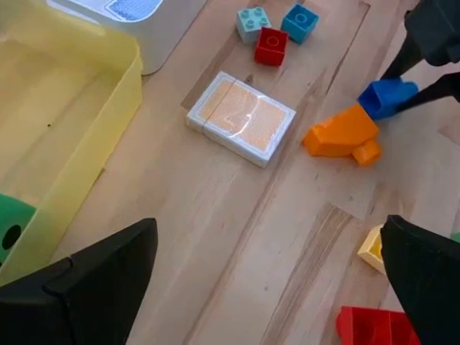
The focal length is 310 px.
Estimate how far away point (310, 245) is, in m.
0.29
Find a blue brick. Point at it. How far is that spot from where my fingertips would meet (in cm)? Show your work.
Where the fingertips would meet: pixel (268, 230), depth ~ 11.0 cm
Blue brick: pixel (386, 94), depth ~ 32.1 cm
Ahead = object depth - fingertip depth = 32.1 - 11.0 = 21.1 cm
Right of the fingertips ~ 14.3 cm
Down from the fingertips ~ -10.4 cm
Distance = sqrt(ahead**2 + right**2 + down**2) = sqrt(21.1**2 + 14.3**2 + (-10.4)**2) = 27.5 cm
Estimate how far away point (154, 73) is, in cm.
33.4
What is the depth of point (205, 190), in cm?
29.7
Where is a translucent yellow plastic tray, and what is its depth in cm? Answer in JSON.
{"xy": [35, 72], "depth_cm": 31.6}
